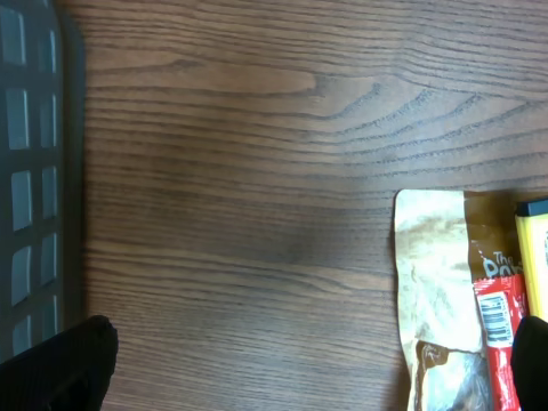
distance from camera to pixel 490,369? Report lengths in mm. roughly 213 mm
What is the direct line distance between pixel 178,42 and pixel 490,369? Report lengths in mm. roughly 276 mm
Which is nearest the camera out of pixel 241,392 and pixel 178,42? pixel 178,42
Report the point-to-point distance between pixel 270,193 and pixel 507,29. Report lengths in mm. roughly 177 mm
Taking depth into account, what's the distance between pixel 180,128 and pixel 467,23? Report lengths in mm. roughly 188 mm
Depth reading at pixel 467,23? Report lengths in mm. roughly 212 mm
